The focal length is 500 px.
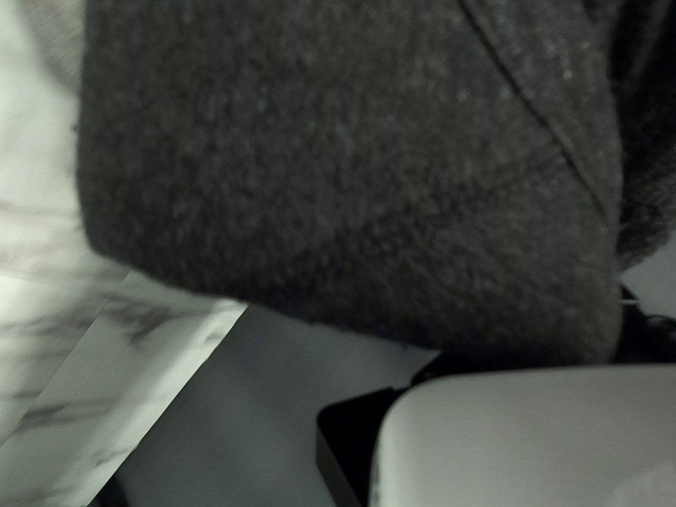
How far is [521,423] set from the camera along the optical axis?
0.232 feet

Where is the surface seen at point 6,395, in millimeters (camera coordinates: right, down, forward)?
(-255, 109, 371)

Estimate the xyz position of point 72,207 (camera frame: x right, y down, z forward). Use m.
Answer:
(-0.172, -0.030, 0.314)

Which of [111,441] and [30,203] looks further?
[111,441]

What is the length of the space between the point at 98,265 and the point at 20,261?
0.053 meters

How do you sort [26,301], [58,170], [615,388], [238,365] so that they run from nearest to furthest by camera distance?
[615,388]
[58,170]
[26,301]
[238,365]

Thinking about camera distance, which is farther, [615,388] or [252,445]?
[252,445]

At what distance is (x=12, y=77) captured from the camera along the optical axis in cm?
25.0

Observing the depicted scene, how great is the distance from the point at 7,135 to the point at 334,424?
26.5 centimetres

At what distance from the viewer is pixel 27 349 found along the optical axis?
0.358 metres

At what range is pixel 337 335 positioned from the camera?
1.663 feet

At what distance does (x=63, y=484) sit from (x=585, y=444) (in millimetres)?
565

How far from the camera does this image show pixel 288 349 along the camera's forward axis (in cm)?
53.1

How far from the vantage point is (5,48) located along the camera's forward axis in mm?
240

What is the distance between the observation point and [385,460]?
0.225 ft

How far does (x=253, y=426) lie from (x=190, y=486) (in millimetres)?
111

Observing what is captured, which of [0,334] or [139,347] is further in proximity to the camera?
[139,347]

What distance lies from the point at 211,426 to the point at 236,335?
107 mm

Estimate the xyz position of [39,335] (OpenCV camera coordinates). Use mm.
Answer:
(-221, 61, 357)

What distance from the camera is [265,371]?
21.35 inches

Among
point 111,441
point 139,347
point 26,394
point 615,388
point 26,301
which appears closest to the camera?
point 615,388

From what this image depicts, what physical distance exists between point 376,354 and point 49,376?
286 mm

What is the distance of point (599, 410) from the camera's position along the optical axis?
0.072 meters
